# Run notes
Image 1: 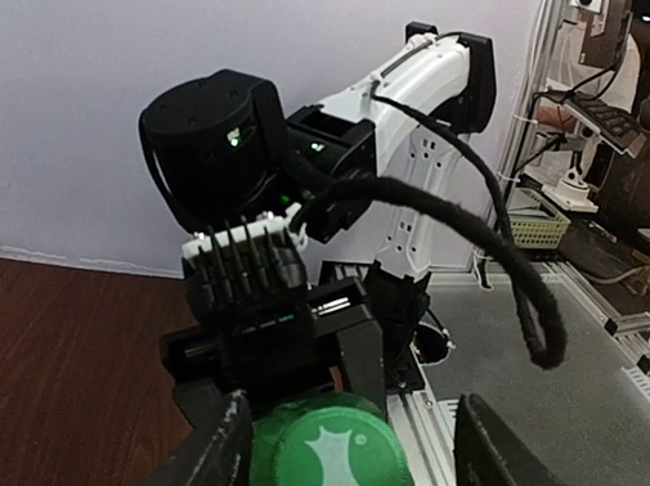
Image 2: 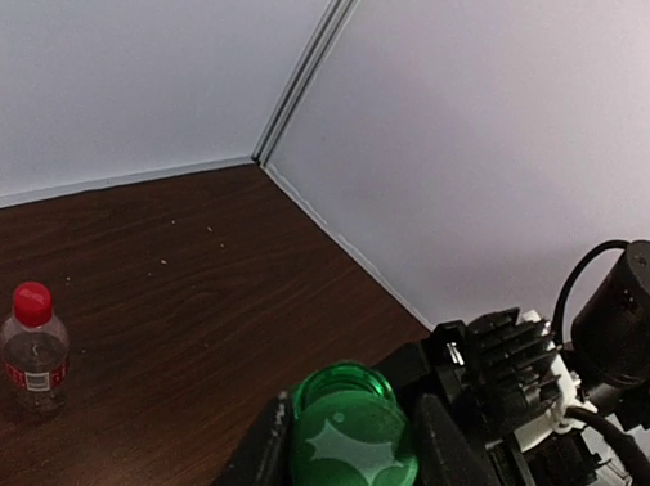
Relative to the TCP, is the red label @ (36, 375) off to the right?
Nope.
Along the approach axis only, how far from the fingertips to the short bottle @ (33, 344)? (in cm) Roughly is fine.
12
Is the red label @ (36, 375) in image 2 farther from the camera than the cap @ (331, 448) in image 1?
Yep.
